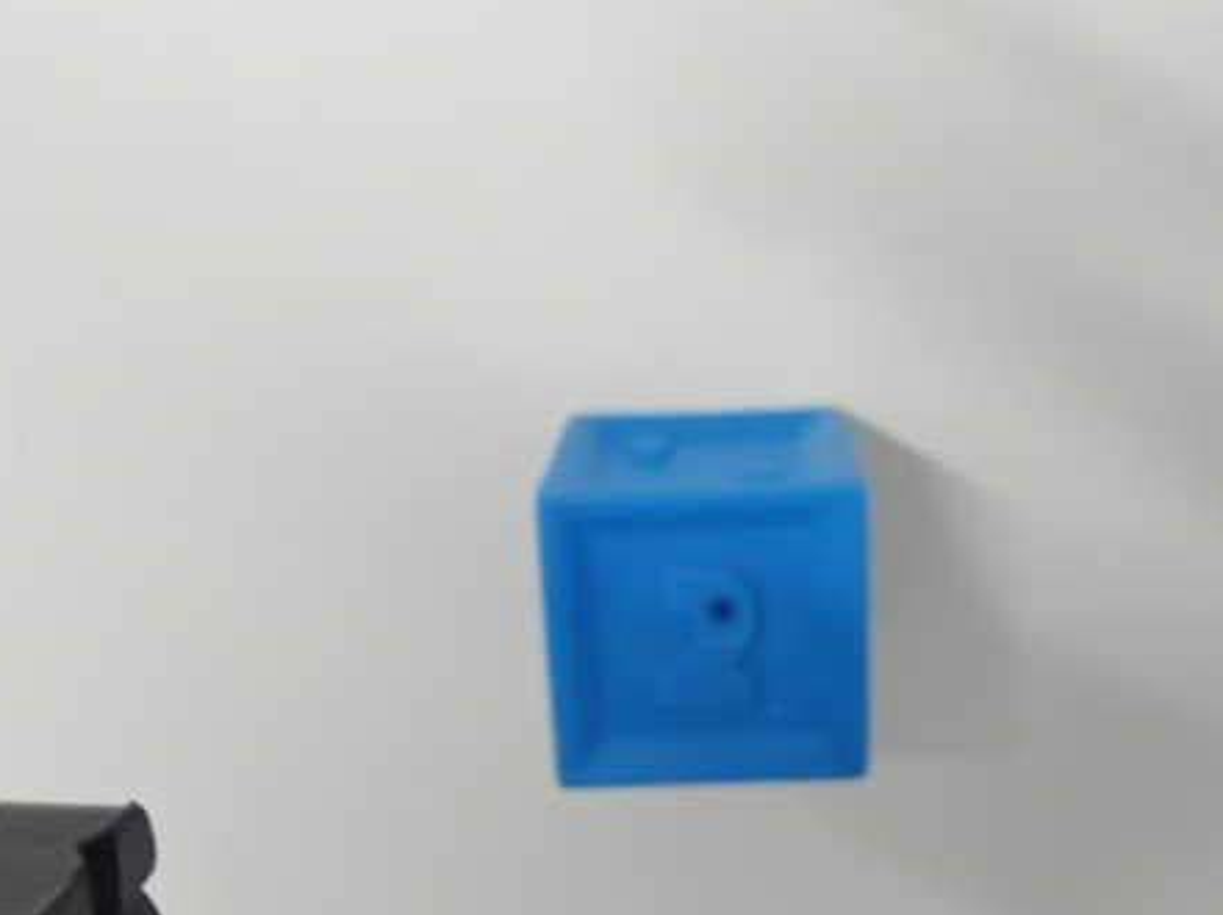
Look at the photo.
> How broad is the blue cube at (705, 533) in millimeters?
52 mm or so.
